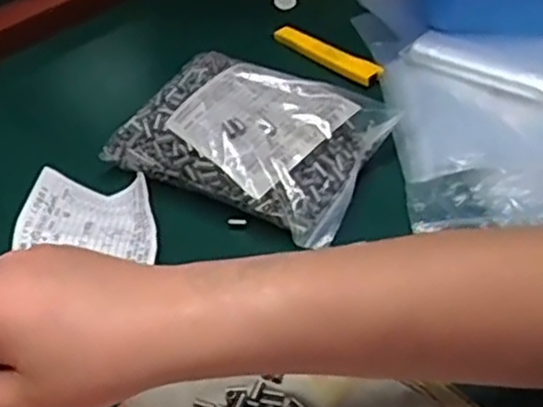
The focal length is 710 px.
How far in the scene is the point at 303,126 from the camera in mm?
499

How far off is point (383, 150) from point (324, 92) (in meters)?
0.068

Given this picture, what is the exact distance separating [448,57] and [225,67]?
0.182 metres

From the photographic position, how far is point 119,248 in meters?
0.457

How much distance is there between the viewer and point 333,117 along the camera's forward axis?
506 millimetres

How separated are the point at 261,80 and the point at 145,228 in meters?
0.138

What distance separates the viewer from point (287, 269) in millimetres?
297

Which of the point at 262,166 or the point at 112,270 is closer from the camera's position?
the point at 112,270

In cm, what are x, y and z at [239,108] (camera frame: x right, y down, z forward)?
(-2.3, -6.5, 49.9)

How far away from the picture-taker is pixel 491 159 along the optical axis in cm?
50.3

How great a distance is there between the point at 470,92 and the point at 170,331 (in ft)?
1.226

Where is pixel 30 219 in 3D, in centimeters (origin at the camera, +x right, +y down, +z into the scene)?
(-15.6, 1.1, 46.1)

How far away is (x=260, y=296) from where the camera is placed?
11.23 inches

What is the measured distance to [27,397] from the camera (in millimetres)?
283

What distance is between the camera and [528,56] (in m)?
0.561

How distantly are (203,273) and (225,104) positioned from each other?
8.87 inches

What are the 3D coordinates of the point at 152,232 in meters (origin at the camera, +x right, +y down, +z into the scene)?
(-0.079, 0.020, 0.470)

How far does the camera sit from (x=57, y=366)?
27.7 cm

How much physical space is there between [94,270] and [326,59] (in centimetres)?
38.0
